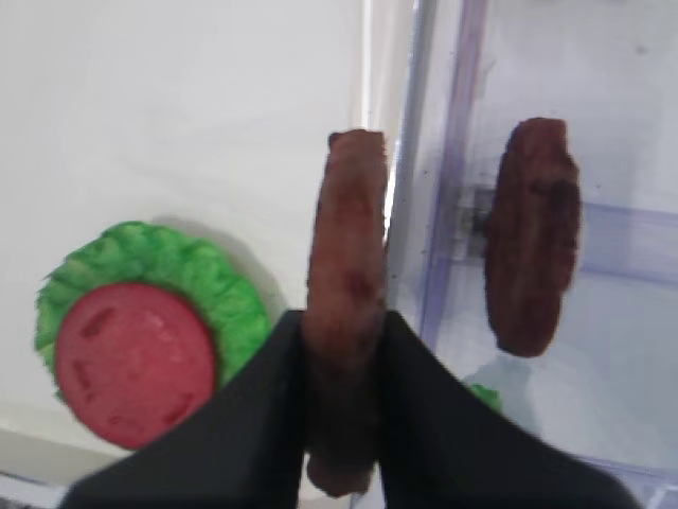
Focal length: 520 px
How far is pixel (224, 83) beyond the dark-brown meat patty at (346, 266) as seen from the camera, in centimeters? 16.3
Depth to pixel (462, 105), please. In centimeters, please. 24.9
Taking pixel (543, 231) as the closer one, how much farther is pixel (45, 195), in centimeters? 12.4
